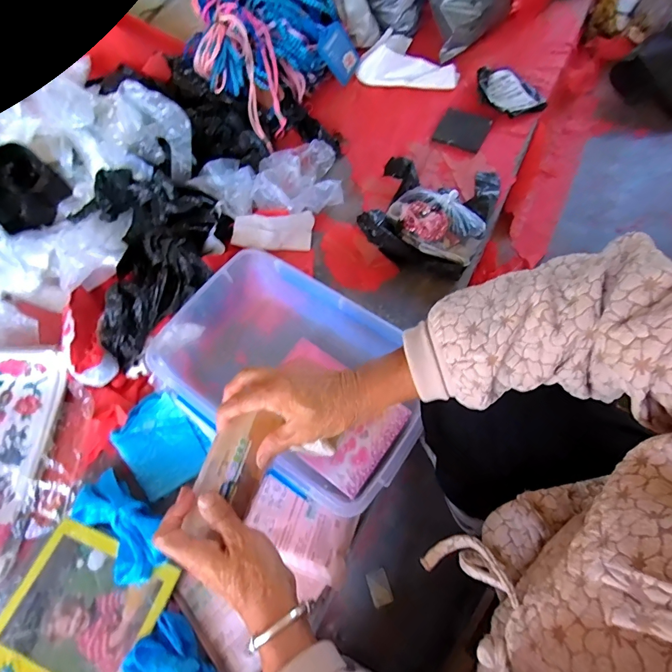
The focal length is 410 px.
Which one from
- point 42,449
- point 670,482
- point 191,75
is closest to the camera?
point 670,482

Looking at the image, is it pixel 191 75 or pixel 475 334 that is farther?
pixel 191 75

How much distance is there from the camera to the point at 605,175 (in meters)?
0.962

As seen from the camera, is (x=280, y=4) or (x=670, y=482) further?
(x=280, y=4)

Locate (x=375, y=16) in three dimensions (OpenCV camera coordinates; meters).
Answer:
(0.096, -0.776, 0.990)

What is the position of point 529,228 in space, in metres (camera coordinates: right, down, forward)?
(0.456, -0.254, 0.960)

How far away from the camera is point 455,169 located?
813 mm

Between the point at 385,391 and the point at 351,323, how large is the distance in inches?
10.73

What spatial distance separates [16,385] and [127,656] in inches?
16.79

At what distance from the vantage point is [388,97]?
897 mm

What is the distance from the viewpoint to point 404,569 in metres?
0.673

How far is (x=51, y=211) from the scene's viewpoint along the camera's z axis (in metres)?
0.784

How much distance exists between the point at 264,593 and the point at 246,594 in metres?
0.013

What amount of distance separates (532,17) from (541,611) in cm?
127.7

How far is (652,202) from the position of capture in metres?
0.961

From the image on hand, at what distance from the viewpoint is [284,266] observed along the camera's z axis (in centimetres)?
62.5

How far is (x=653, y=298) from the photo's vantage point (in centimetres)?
24.9

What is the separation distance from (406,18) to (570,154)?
0.539 metres

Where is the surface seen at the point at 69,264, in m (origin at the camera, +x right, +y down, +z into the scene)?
(-0.425, -0.113, 0.650)

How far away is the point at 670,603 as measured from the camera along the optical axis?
0.156 metres

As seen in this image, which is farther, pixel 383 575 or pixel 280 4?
pixel 280 4

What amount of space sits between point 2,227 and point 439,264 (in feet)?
2.504

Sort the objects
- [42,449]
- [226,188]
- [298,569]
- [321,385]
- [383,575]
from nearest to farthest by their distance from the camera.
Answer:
[321,385], [298,569], [42,449], [383,575], [226,188]
